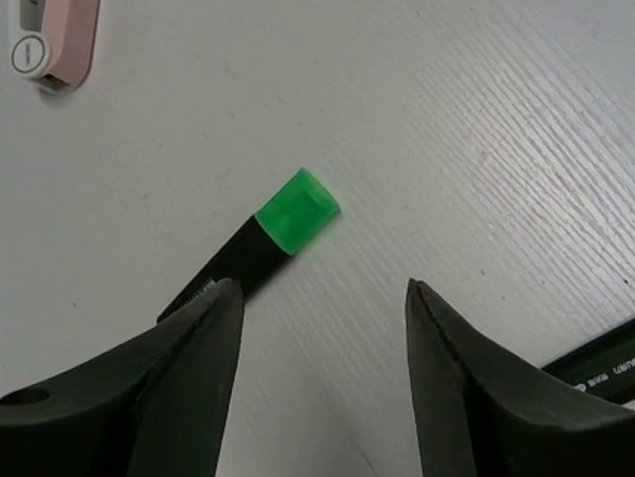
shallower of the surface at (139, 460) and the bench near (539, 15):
the surface at (139, 460)
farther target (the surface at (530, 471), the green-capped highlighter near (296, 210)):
the green-capped highlighter near (296, 210)
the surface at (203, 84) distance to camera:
30.4 cm
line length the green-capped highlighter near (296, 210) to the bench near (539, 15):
14.1 cm
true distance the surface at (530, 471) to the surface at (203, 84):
28.2 cm
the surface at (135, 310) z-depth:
30.1 cm
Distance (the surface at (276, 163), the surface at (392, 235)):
6.8 cm
